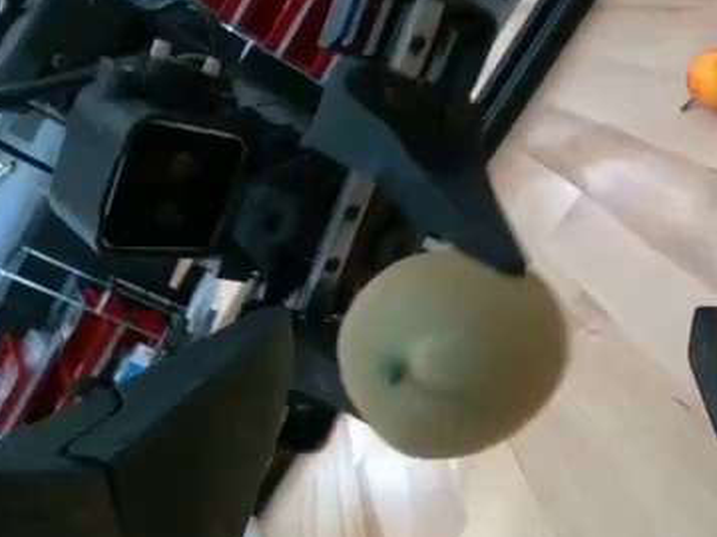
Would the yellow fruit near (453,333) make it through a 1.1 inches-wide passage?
nope
